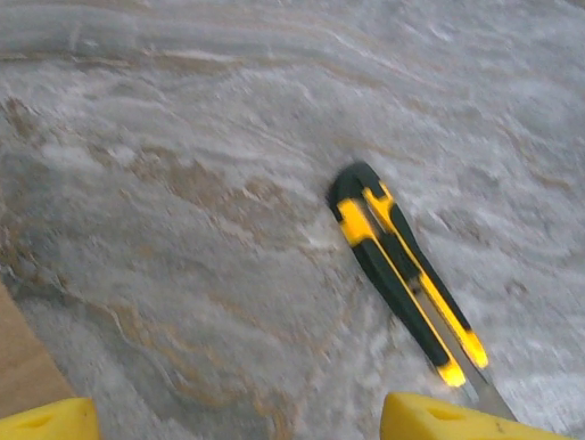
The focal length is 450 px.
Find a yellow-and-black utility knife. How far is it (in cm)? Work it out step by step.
Pixel: (394, 262)
Opposite edges: (395, 314), (444, 285)
Size in the image = √((444 − 395)² + (314 − 285)²) = 57 px
True size ≈ 3.4 cm
Depth = focal length × true size / size in the image = 450 × 3.4 / 57 = 26.8 cm
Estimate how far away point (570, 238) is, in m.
0.304
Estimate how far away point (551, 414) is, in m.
0.263
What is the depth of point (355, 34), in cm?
33.5
